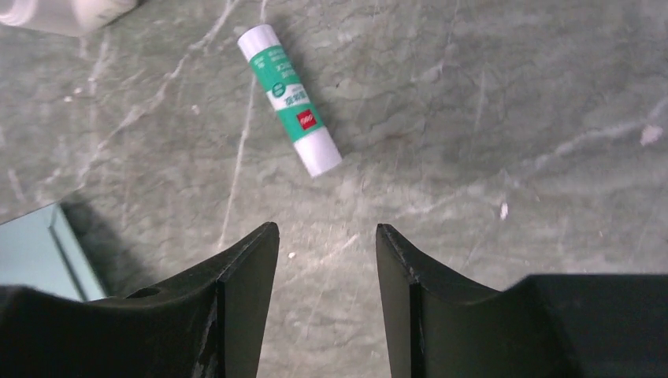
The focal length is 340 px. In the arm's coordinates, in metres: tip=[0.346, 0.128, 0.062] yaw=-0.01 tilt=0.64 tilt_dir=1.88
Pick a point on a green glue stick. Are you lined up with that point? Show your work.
Green glue stick: pixel (258, 42)
Spot straight below the gripper: (352, 194)
Gap right in the picture ≈ -0.045 m
Gap up in the picture ≈ 0.083 m
Picture right, in the arm's axes = (cos(yaw), sin(yaw)) = (cos(-0.01), sin(-0.01)) = (1.000, -0.010)
Picture up, in the arm's axes = (-sin(yaw), cos(yaw)) = (0.010, 1.000)
Move = gap right * picture right + gap up * picture up = -0.045 * (1.000, -0.010) + 0.083 * (0.010, 1.000) = (-0.044, 0.083) m
New position = tip + move = (0.346, 0.128) + (-0.044, 0.083) = (0.302, 0.211) m
Length of the move = sqrt((-0.044)^2 + 0.083^2) = 0.094 m
Lined up (within 0.02 m)? 0.094 >= 0.02, so no
